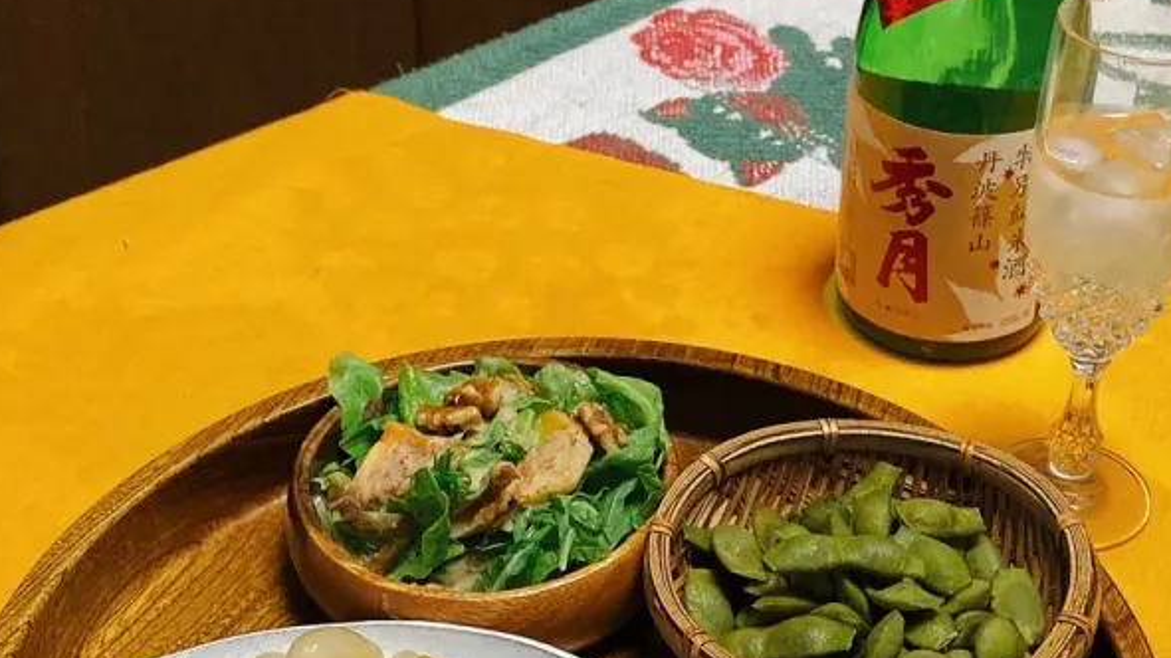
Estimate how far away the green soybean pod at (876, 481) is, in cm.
86.5
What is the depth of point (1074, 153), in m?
0.897
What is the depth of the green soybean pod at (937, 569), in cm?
81.6
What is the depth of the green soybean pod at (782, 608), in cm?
81.0
